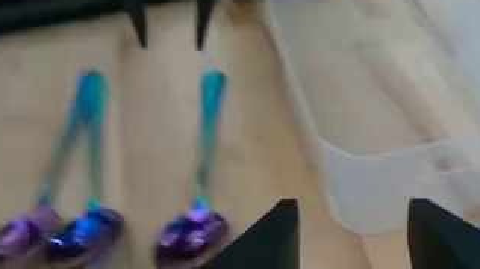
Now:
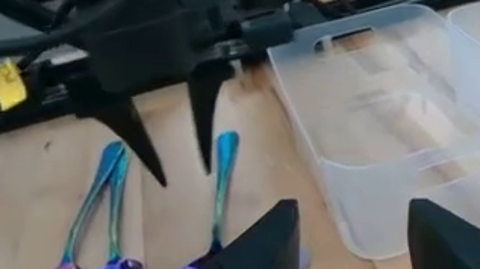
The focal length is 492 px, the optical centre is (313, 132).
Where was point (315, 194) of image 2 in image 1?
[301, 153]
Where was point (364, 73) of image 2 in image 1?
[362, 17]
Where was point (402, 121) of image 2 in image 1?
[397, 80]
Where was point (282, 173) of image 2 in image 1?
[266, 124]
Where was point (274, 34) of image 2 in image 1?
moved
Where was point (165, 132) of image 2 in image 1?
[147, 63]
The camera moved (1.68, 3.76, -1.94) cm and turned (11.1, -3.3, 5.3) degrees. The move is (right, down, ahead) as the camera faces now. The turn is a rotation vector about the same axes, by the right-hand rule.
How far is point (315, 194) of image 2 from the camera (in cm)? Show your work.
In image 1: (301, 153)
Lens distortion: small
Corrected for the turn = (301, 153) rotated by (-11.1, 3.3, -5.3) degrees = (336, 250)
Disparity in y = 250 - 194 = 56 px
Pixels from centre = 250 - 132 = 118 px
Depth = (focal length * move down - pixels from centre * move ahead) / disparity = (492 * 3.76 - 118 * (-1.94)) / 56 = (1849.92 - (-228.92)) / 56 = 2078.84 / 56 = 37.1 cm
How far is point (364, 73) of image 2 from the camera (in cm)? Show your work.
In image 1: (362, 17)
Lens distortion: small
Corrected for the turn = (362, 17) rotated by (-11.1, 3.3, -5.3) degrees = (383, 109)
Disparity in y = 109 - 73 = 36 px
Pixels from centre = 109 - 132 = -23 px
Depth = (focal length * move down - pixels from centre * move ahead) / disparity = (492 * 3.76 - (-23) * (-1.94)) / 36 = (1849.92 - 44.62) / 36 = 1805.3 / 36 = 50.1 cm
